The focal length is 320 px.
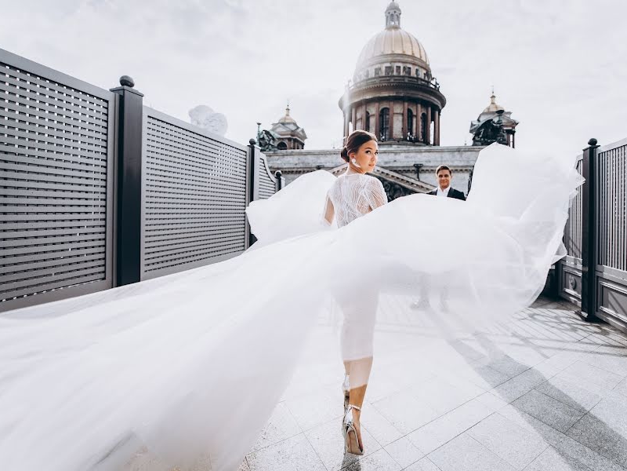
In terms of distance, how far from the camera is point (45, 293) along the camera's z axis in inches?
125

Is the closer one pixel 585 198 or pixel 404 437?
pixel 404 437

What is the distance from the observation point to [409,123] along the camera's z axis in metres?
30.5

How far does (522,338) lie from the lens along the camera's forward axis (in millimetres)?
4171

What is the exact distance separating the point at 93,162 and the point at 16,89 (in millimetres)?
889

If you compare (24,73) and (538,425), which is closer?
(538,425)

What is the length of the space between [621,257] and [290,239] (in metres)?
4.72

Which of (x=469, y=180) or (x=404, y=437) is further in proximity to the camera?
(x=469, y=180)

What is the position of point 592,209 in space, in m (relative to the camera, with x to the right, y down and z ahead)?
(4.42, -0.41, 4.92)

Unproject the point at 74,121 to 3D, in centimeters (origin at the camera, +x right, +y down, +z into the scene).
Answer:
(-259, -124, 348)

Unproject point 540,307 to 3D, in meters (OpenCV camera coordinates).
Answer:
(4.17, 1.31, 5.72)

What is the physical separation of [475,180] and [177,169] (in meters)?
4.12

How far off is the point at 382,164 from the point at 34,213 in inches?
822

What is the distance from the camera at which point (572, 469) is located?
1.88 metres

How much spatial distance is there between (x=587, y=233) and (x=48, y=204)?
23.7 feet

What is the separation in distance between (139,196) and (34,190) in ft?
3.58

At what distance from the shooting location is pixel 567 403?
8.51ft

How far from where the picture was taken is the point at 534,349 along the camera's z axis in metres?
3.81

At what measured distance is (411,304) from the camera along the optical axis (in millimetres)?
1850

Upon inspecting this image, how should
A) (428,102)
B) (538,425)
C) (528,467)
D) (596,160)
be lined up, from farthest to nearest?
(428,102)
(596,160)
(538,425)
(528,467)

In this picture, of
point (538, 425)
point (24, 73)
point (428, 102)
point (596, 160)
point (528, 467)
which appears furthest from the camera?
point (428, 102)

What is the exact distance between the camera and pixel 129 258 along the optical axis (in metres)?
3.96

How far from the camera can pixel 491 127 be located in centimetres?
2185
